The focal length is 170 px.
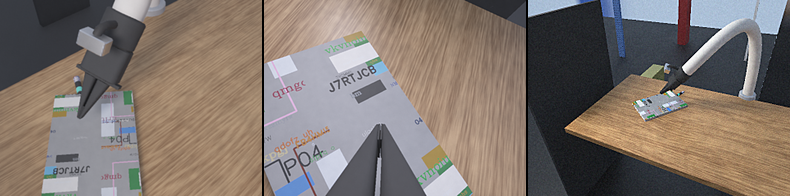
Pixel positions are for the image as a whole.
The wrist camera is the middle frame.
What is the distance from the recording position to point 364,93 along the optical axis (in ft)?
0.693

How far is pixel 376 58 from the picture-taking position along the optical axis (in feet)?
0.771

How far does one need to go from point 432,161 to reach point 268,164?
0.169 m

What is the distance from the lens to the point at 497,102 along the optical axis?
27.8 cm

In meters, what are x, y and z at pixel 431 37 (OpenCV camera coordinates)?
(0.060, -0.101, 0.295)

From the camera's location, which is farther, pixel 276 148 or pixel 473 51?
pixel 473 51

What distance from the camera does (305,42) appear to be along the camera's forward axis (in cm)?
23.1

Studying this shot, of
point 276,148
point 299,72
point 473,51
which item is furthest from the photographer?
point 473,51

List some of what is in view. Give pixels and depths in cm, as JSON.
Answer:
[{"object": "book", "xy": [333, 118], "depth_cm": 19.0}]

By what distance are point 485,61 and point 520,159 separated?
157 mm

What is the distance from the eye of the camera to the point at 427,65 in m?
0.271

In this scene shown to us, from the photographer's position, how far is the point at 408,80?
0.826 ft

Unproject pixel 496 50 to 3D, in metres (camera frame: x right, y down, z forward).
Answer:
(0.179, -0.085, 0.324)

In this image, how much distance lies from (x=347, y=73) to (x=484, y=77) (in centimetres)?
21.8

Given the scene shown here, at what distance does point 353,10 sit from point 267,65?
156 mm

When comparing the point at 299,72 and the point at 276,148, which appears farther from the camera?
the point at 299,72

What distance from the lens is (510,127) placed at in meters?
0.266

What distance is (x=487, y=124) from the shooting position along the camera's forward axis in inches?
10.13
